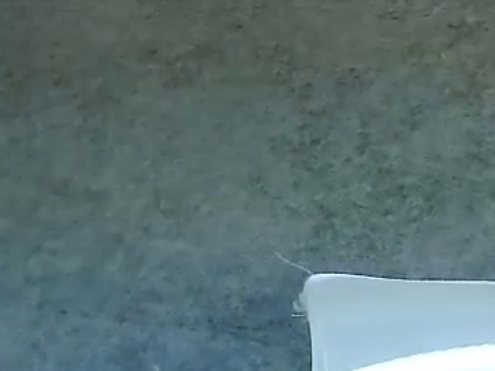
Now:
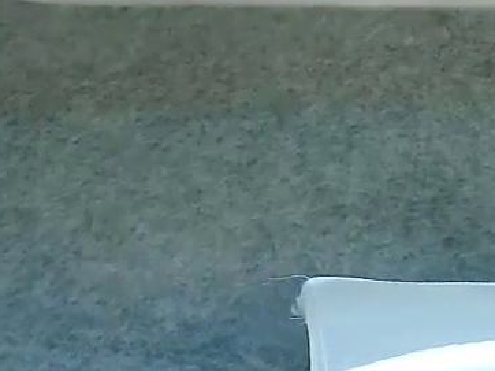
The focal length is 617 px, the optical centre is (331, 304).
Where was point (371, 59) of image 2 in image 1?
[434, 38]
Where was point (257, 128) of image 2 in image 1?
[319, 108]
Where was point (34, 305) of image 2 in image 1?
[105, 281]
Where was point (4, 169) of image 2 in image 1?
[76, 149]
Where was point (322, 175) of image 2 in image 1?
[384, 155]
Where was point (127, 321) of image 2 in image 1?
[194, 297]
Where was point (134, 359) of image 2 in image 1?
[200, 334]
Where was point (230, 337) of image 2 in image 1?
[292, 314]
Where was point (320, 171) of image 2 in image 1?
[383, 151]
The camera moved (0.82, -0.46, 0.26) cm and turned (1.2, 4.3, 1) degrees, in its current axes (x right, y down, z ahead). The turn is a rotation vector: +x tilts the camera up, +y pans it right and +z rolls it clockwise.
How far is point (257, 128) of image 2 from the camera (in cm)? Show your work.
In image 1: (319, 108)
Lens distortion: small
Corrected for the turn = (319, 108) rotated by (-1.2, -4.3, -1) degrees = (269, 122)
Shift in x = 269 - 257 = 12 px
Pixels from centre = 269 - 331 = -62 px
Depth = (focal length * move right - pixels from centre * move ahead) / shift = (617 * 0.82 - (-62) * 0.26) / 12 = (505.94 - (-16.12)) / 12 = 522.06 / 12 = 43.5 cm
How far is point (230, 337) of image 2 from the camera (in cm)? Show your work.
In image 1: (292, 314)
Lens distortion: small
Corrected for the turn = (292, 314) rotated by (-1.2, -4.3, -1) degrees = (245, 328)
Shift in x = 245 - 230 = 15 px
Pixels from centre = 245 - 331 = -86 px
Depth = (focal length * move right - pixels from centre * move ahead) / shift = (617 * 0.82 - (-86) * 0.26) / 15 = (505.94 - (-22.36)) / 15 = 528.3 / 15 = 35.2 cm
